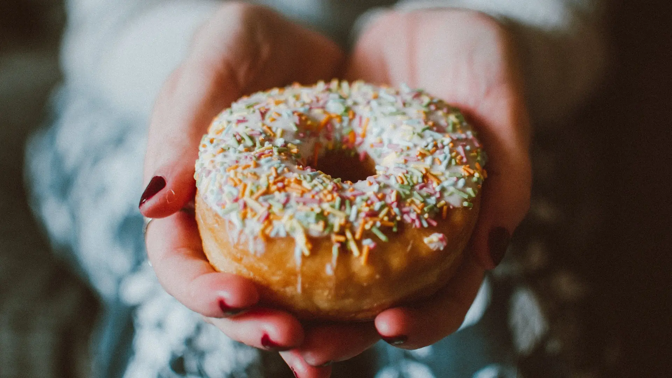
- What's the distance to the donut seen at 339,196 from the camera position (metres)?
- The donut seen at 339,196 is at a depth of 0.226 meters.
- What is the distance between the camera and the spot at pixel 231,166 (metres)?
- The spot at pixel 231,166 sits 0.231 meters from the camera.
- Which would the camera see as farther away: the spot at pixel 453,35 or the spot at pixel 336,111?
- Depth comparison of the spot at pixel 453,35 and the spot at pixel 336,111: the farther is the spot at pixel 453,35.
